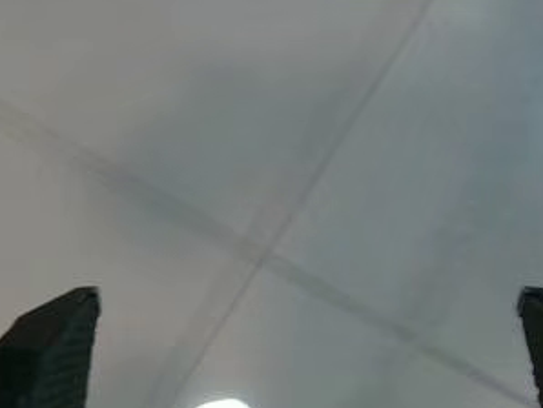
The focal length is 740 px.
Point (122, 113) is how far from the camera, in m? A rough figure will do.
0.86 meters, roughly.

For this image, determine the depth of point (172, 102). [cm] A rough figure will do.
Maybe 87 centimeters.

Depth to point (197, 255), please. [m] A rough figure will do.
0.79 meters or so.

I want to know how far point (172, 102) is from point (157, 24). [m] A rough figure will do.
About 0.12 meters.

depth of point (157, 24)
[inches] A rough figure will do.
About 36 inches.

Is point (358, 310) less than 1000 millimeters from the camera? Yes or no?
Yes

